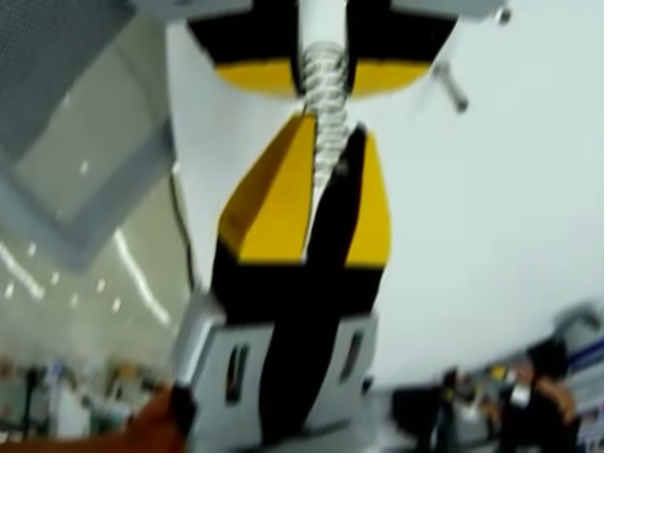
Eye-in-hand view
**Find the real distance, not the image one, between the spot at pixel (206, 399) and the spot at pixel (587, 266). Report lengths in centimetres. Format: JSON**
{"estimate_cm": 77.5}

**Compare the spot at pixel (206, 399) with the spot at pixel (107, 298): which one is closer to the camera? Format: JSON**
{"estimate": "spot at pixel (206, 399)"}

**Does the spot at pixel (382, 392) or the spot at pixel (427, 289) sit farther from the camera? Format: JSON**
{"estimate": "spot at pixel (382, 392)"}

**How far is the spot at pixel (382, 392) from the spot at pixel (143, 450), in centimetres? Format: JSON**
{"estimate_cm": 225.9}

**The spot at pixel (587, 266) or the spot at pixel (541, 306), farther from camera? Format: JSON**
{"estimate": "spot at pixel (541, 306)"}

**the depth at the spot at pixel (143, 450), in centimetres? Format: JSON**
{"estimate_cm": 14.3}

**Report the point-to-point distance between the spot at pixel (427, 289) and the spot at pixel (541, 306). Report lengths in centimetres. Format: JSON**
{"estimate_cm": 41.9}

